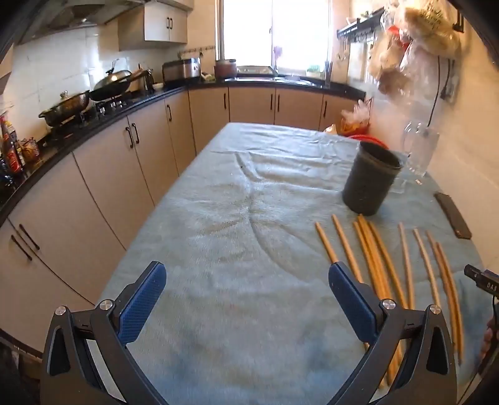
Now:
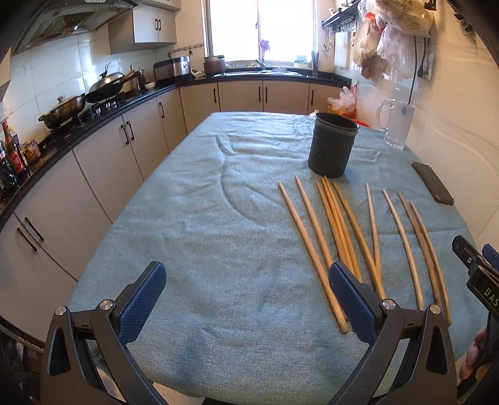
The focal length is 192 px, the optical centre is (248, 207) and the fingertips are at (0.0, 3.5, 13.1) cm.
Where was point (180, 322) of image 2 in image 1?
out of view
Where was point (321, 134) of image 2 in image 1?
[363, 169]
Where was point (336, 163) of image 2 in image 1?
[374, 201]
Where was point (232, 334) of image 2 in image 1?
out of view
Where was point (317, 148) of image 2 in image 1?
[357, 183]
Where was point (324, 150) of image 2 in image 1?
[366, 187]
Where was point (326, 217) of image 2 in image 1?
[367, 268]
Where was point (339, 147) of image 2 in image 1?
[381, 186]
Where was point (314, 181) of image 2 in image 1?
[351, 221]
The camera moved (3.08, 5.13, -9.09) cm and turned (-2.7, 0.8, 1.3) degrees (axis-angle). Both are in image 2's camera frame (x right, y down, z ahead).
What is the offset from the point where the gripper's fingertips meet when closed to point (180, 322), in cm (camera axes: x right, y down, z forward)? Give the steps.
Match in image 1: out of view, so can't triangulate
Depth ~ 15.2 cm
Right of the camera ~ -6.5 cm
Down from the camera ~ 11.1 cm
Offset = (right, down, depth) - fingertips = (-6.5, 11.1, 15.2) - (0.0, 3.5, 13.1) = (-6.5, 7.6, 2.1) cm
Between the fingers? no
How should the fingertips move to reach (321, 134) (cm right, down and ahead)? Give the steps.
Match in image 1: (363, 169)
Lens distortion: too large to triangulate
Depth ~ 28.2 cm
Right of the camera ~ 12.0 cm
Down from the camera ~ -11.9 cm
Offset = (right, down, depth) - fingertips = (12.0, -11.9, 28.2) - (0.0, 3.5, 13.1) = (12.0, -15.4, 15.1) cm
Between the fingers? no
